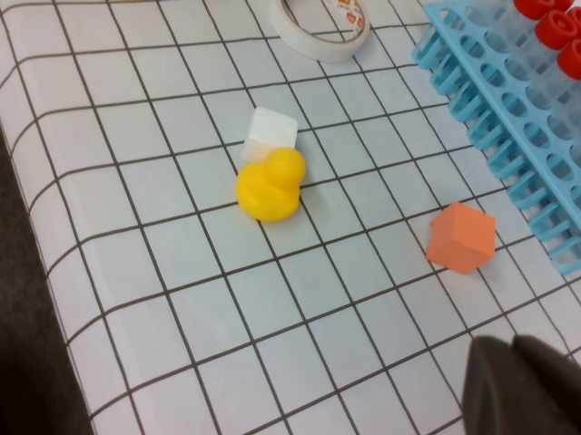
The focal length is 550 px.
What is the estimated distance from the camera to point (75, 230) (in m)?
0.350

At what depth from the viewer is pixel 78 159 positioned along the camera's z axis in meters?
0.367

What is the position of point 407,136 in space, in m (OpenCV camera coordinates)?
(0.108, -0.077, 0.480)

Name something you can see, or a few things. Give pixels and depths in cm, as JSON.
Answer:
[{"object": "orange cube", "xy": [462, 237], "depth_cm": 40.3}]

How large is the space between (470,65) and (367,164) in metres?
0.124

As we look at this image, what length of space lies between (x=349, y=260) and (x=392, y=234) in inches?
1.91

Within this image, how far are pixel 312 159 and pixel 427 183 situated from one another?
104 millimetres

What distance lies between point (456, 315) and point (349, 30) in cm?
27.9

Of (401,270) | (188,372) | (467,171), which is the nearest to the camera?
(188,372)

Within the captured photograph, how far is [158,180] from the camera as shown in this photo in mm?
380

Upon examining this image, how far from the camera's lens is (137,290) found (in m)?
0.342

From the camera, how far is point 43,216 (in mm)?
359

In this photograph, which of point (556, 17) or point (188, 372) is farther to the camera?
point (556, 17)

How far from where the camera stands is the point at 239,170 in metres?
0.407

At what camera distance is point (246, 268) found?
1.224ft

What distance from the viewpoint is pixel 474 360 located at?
4.28 inches

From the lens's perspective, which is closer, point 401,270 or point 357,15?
point 401,270

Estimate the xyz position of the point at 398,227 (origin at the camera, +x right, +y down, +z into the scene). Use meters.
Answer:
(0.091, 0.003, 0.433)
